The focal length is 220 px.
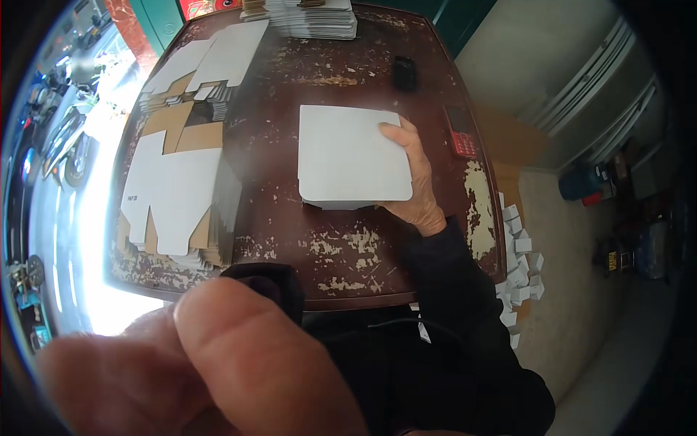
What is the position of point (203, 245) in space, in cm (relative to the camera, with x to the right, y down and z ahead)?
(-16.7, 3.3, 22.7)

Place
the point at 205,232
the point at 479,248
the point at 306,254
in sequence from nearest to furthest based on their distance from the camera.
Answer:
the point at 205,232 → the point at 306,254 → the point at 479,248

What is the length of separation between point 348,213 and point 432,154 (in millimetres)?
211

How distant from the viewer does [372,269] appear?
0.349 m

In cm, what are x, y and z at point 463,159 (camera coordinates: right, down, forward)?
(25.2, -12.1, 41.3)

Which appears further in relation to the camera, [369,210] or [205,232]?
[369,210]

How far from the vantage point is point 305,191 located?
198 mm

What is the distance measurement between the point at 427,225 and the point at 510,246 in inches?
46.15

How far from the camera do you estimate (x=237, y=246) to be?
32.6 cm

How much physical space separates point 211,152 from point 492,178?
51.9 cm

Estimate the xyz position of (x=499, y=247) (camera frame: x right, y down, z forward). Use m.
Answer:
(0.323, 0.062, 0.379)

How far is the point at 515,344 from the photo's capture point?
1023mm

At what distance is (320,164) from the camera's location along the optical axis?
0.205m

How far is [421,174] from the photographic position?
0.773ft

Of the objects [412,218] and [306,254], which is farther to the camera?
[306,254]

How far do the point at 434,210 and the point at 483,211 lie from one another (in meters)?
0.217

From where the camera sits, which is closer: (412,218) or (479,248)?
(412,218)

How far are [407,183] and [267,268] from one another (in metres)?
0.157

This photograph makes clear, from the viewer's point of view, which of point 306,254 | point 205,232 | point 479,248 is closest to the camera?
point 205,232

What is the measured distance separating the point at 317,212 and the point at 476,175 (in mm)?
340

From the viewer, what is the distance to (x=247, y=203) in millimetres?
340

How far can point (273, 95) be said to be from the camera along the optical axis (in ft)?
1.268

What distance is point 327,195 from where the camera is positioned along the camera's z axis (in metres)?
0.202
